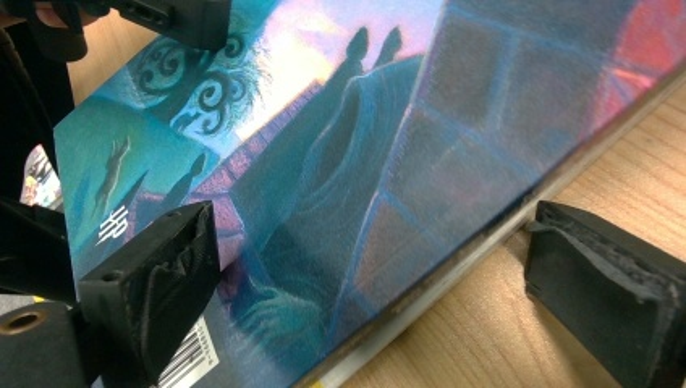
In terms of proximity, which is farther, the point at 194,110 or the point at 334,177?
the point at 194,110

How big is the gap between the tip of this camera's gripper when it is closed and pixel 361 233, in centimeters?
2.7

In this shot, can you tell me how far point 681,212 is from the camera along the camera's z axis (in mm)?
90

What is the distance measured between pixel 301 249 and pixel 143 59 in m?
0.14

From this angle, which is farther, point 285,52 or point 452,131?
point 285,52

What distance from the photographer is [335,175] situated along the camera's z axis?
9.2 centimetres

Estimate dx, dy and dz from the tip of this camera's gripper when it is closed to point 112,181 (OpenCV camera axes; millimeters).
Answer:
(-95, -13, 18)

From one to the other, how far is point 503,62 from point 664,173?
0.183 feet

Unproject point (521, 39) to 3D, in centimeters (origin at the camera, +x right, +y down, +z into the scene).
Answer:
(4.7, -4.0, 9.0)

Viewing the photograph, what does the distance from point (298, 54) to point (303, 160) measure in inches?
1.56

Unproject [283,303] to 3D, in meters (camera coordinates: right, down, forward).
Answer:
(-0.016, 0.030, 0.098)

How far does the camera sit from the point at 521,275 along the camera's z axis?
9.7 centimetres

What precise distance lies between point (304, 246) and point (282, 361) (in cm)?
3.2

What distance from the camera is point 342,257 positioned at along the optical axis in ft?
0.28

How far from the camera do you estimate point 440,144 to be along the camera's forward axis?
86 millimetres

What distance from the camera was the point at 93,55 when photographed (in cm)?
26.5

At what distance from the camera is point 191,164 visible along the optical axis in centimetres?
11.4

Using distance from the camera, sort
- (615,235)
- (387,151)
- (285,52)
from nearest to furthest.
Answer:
1. (615,235)
2. (387,151)
3. (285,52)

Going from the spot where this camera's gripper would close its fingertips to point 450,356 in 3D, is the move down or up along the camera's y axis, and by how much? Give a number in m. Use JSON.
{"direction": "down", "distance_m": 0.036}

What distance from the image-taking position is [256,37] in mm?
139

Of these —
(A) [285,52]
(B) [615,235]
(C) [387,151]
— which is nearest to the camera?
(B) [615,235]

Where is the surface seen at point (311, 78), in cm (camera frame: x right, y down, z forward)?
(-0.9, -3.5, 10.5)

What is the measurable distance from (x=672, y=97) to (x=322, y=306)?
0.12m

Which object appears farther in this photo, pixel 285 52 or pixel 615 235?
pixel 285 52

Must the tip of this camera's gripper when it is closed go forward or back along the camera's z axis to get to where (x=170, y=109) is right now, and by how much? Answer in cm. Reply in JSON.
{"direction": "forward", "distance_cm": 2.7}

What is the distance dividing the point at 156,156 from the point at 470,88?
0.11m

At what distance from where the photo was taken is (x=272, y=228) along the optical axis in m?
0.09
